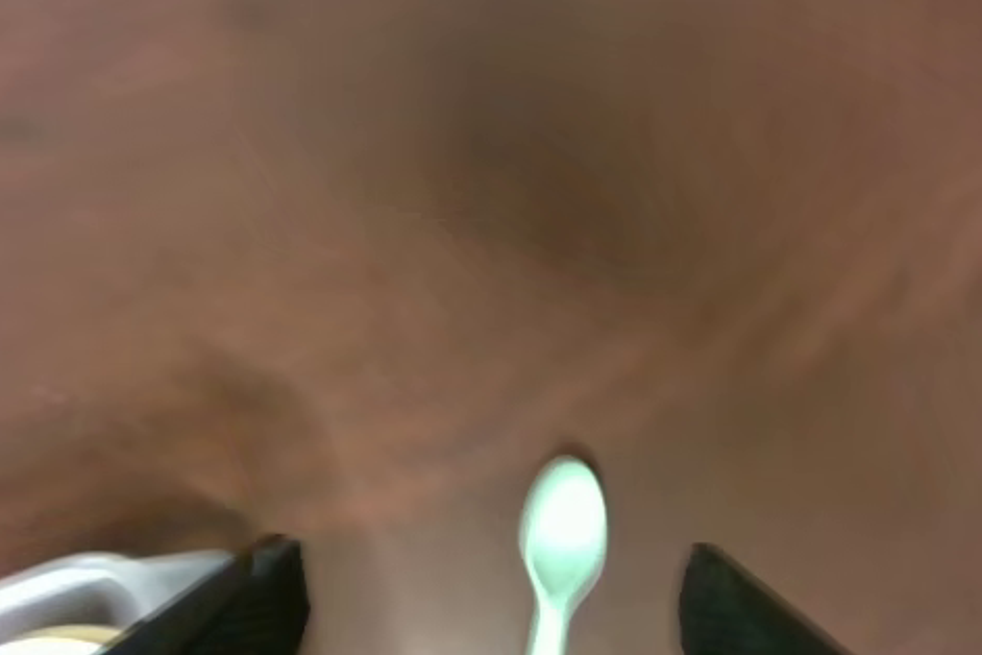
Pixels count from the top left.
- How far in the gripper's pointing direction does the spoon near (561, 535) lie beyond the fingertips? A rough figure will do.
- 15 cm
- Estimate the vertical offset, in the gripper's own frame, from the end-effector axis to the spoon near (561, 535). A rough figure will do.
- down by 12 cm
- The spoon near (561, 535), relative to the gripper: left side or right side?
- right
